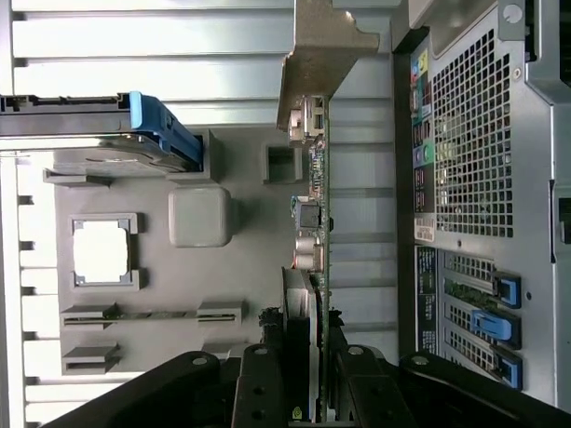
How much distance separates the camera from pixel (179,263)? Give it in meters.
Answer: 0.313
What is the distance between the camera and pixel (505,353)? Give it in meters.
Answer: 0.187
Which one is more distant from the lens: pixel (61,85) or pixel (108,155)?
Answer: pixel (61,85)
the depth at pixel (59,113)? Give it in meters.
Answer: 0.163
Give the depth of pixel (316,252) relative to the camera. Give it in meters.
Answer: 0.143
